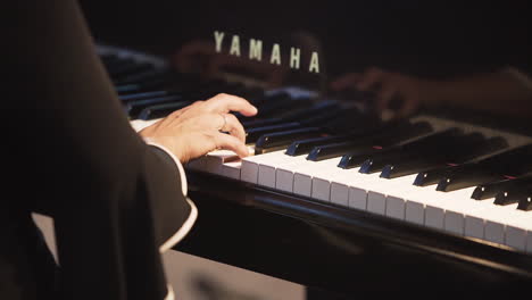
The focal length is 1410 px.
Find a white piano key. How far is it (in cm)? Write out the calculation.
Location: (292, 177)
Opposite edges: (275, 186), (325, 160)
Apparent size = sqrt((325 - 275)^2 + (186 - 160)^2) = 56 px
Real size: about 4.4 cm
Distance from the camera = focal length * real size / apparent size = 1410 * 4.4 / 56 = 110.8 cm
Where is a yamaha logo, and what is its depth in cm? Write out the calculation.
Location: (258, 51)
Opposite edges: (215, 40), (318, 65)
Apparent size = sqrt((318 - 215)^2 + (65 - 40)^2) = 106 px
Real size: about 9.4 cm
Distance from the camera = focal length * real size / apparent size = 1410 * 9.4 / 106 = 125.0 cm
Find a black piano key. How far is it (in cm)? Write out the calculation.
Location: (443, 157)
Opposite edges: (381, 175), (505, 140)
Apparent size = sqrt((505 - 381)^2 + (175 - 140)^2) = 129 px
Real size: about 10.1 cm
Distance from the camera = focal length * real size / apparent size = 1410 * 10.1 / 129 = 110.4 cm
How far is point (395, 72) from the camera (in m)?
1.143
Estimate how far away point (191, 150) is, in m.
1.095
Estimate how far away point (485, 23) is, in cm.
109.0
